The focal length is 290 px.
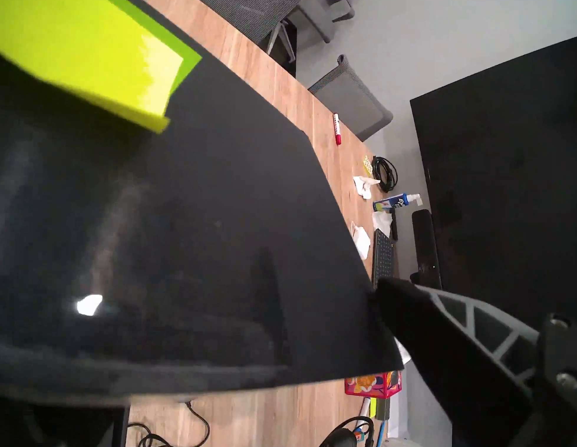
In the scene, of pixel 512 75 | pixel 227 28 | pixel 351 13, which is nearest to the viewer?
pixel 227 28

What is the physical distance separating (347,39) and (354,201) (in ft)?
4.946

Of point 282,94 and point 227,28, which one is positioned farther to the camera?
point 282,94

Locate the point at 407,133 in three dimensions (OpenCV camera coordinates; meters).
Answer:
(0.610, -0.458, 1.413)

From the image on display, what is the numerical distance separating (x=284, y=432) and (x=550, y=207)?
1050mm

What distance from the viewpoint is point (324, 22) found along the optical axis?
1846 millimetres

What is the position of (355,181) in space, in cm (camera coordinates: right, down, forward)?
(26.1, -16.0, 109.4)

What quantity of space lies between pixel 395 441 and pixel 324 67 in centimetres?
214.3

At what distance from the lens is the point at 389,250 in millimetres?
1161

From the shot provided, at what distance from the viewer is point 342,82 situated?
992 millimetres

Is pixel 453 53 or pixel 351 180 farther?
pixel 453 53

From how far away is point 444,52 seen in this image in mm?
1376

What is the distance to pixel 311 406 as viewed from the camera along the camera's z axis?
64.9 centimetres

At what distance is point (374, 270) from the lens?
3.419 feet

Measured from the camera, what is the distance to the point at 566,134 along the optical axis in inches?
33.07

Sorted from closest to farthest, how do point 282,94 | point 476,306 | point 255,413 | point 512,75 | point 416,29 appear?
point 476,306
point 255,413
point 282,94
point 512,75
point 416,29

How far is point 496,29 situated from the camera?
47.18 inches

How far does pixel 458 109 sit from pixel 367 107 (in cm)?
40.5

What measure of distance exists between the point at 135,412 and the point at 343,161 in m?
0.938

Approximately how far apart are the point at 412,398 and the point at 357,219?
745 millimetres

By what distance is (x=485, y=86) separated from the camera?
107.7 centimetres

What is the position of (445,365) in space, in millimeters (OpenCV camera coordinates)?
(43, 39, 74)

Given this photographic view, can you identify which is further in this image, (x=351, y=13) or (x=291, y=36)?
(x=291, y=36)
